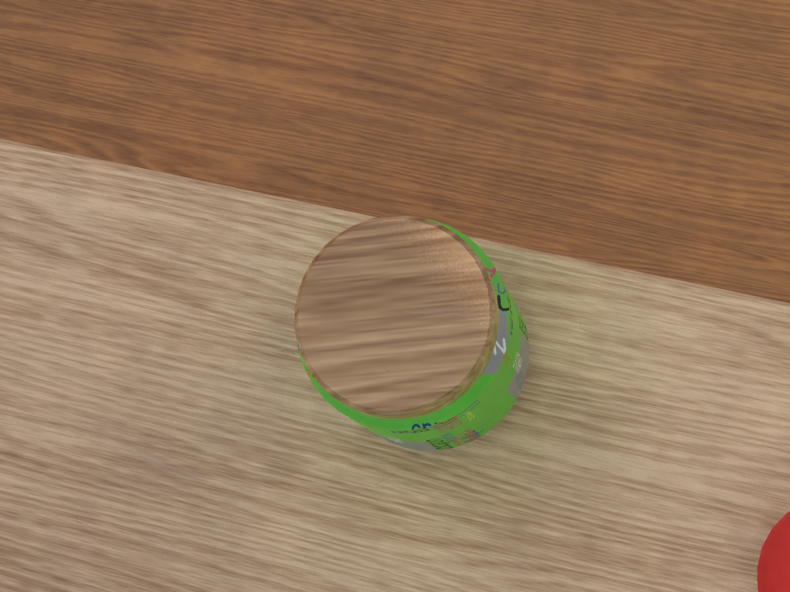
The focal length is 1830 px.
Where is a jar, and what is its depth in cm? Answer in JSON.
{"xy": [411, 332], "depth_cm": 71.3}
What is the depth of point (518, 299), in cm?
81.4
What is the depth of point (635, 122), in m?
1.516
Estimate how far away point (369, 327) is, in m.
0.716
